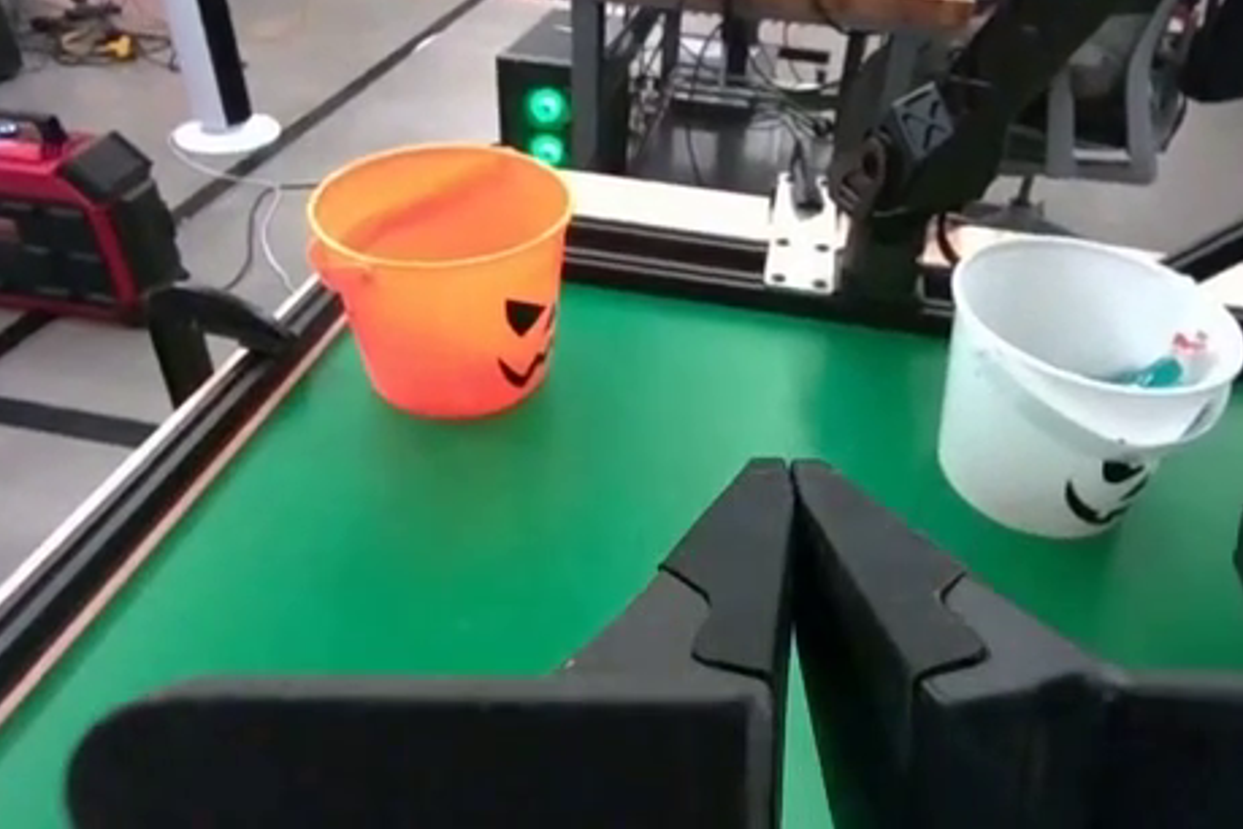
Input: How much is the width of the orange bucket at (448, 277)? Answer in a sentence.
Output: The width of the orange bucket at (448, 277) is 124 mm.
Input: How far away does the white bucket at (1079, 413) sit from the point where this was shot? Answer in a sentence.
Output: The white bucket at (1079, 413) is at a depth of 409 mm.
